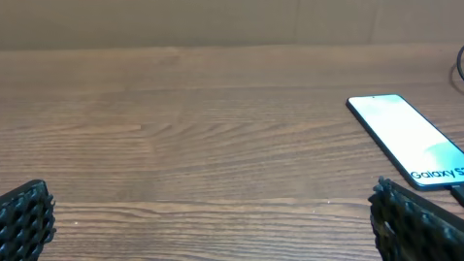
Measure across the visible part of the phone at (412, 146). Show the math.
True span ~ 15.2 cm
Endpoints: (357, 97), (457, 186)
Span in the image = sqrt((457 - 357)**2 + (186 - 97)**2) = 134 px
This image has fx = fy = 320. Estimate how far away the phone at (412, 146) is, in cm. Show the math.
Distance from the camera = focal length * true span / span in the image = 320 * 15.2 / 134 = 36.3 cm
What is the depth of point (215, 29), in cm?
60.7
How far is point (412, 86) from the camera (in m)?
0.46
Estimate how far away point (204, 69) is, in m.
0.53
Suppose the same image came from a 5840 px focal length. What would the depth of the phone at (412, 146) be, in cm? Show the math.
Distance from the camera = focal length * true span / span in the image = 5840 * 15.2 / 134 = 662.4 cm
